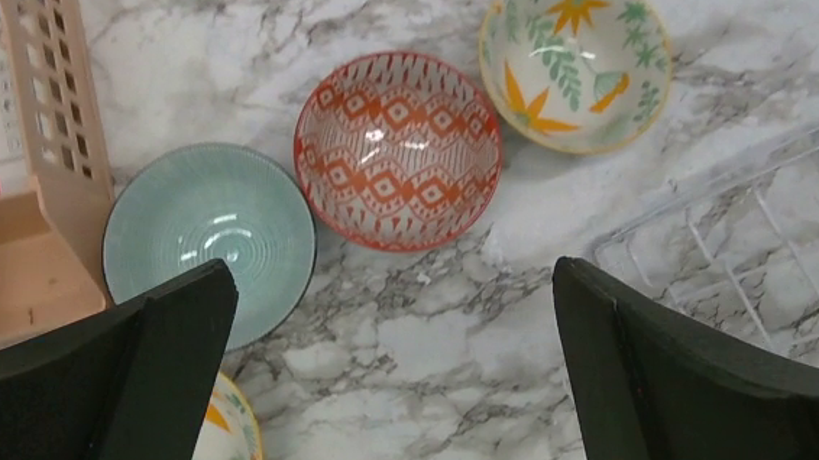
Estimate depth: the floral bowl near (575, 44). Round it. approximately 39 cm
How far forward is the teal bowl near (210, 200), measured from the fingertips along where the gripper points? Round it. approximately 13 cm
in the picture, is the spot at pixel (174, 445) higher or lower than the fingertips lower
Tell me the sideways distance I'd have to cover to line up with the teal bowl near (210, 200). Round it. left: 11 cm
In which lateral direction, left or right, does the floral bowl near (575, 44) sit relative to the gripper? right
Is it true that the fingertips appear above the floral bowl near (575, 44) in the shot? no
